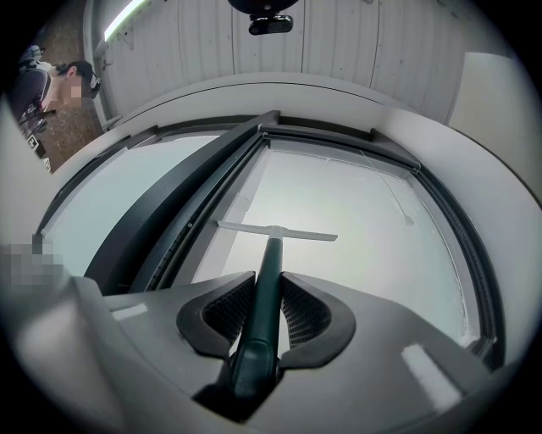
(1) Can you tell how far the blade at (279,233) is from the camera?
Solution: Estimated at 6 inches.
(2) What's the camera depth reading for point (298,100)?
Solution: That's 35 inches.
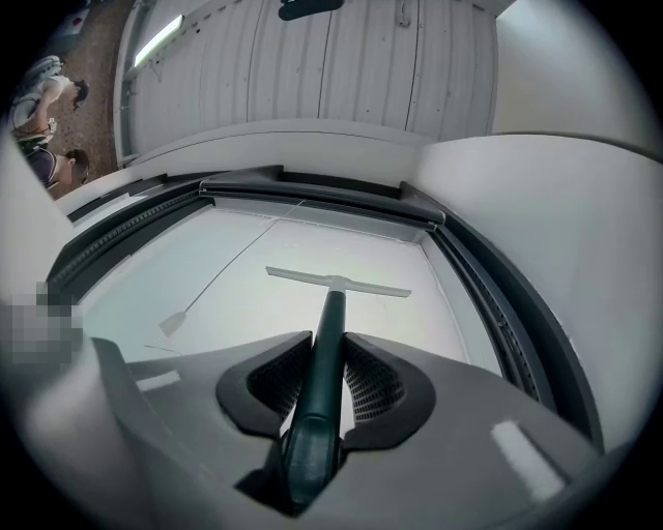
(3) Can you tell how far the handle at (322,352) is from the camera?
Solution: Estimated at 4 inches.
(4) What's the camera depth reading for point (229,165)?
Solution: That's 43 inches.
